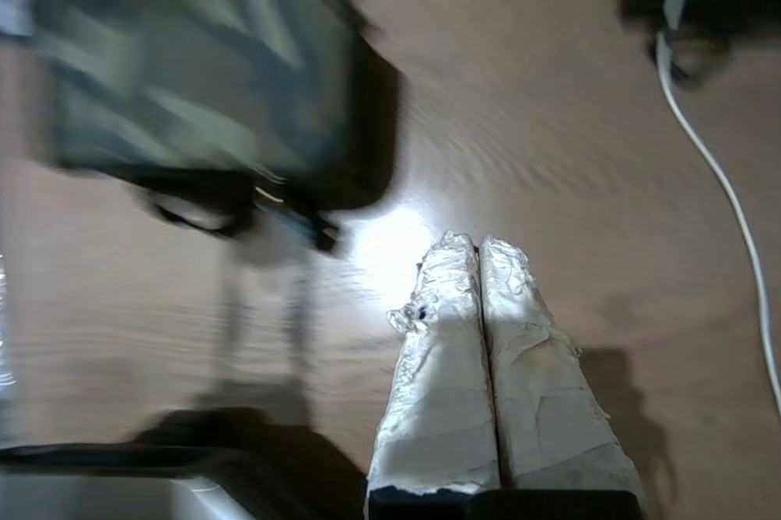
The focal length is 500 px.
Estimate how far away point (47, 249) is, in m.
0.67
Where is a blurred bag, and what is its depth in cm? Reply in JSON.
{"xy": [196, 94], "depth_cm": 47.7}
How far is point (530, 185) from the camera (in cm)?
62.3
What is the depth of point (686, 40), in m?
0.60
